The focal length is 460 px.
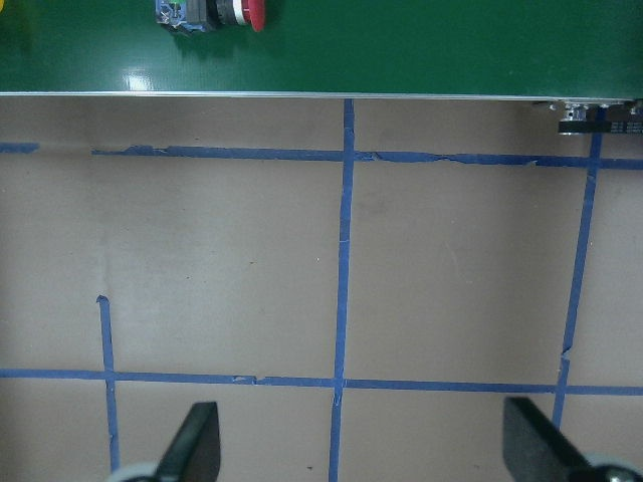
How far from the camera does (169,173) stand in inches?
17.91

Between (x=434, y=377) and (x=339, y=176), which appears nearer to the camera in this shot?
(x=339, y=176)

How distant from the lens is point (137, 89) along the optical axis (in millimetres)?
372

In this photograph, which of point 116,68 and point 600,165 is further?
point 600,165

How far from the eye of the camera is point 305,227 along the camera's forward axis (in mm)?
465

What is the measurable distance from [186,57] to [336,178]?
17.1 centimetres

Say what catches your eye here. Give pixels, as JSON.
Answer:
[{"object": "red button", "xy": [210, 11]}]

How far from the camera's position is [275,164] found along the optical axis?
0.453 m

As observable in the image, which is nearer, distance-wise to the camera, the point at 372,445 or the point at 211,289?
the point at 211,289

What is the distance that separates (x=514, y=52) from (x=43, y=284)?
1.624 ft

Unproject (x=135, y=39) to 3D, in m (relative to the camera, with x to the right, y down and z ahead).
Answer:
(-0.152, -0.157, 0.365)

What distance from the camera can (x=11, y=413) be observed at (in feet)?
1.670

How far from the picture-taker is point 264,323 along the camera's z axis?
48.5 cm

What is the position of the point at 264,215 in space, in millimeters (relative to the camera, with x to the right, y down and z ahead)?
(-63, -22, 463)

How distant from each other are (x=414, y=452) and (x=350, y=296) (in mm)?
195

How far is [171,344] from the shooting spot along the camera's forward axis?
491 millimetres

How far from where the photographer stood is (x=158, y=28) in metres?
0.364

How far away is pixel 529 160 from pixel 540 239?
8.0 cm
